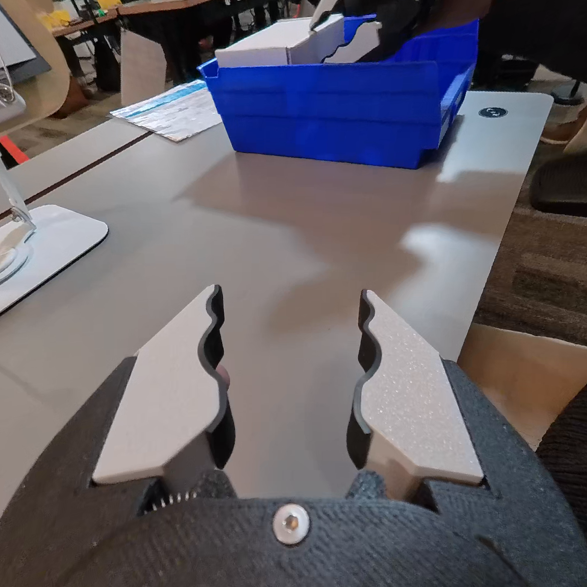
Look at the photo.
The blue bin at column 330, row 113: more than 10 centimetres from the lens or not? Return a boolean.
True
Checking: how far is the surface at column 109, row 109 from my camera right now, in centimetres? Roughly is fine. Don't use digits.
Three hundred forty-seven centimetres
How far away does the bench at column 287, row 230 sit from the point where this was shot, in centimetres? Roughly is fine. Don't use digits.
Thirty-two centimetres
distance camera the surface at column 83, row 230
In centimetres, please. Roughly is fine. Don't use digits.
Thirty-seven centimetres
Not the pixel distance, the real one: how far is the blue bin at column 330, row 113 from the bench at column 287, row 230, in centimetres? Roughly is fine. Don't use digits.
Fifteen centimetres
